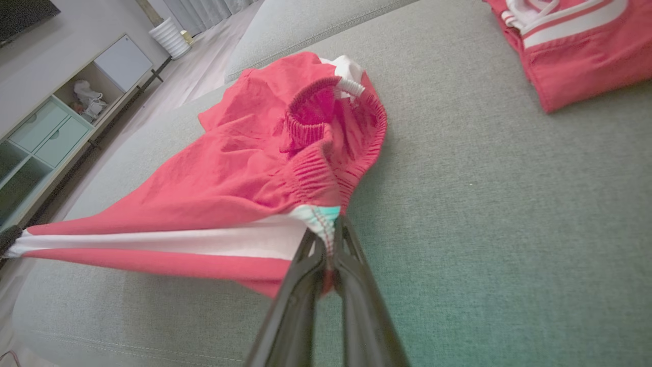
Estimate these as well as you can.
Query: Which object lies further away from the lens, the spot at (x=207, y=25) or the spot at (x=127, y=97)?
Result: The spot at (x=207, y=25).
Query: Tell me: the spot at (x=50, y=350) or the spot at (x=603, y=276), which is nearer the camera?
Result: The spot at (x=603, y=276).
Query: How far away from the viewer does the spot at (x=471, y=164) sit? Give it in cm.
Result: 17 centimeters.
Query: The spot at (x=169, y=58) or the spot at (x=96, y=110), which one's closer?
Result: The spot at (x=96, y=110).
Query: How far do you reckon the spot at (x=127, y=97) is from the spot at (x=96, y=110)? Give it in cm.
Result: 27 centimeters.
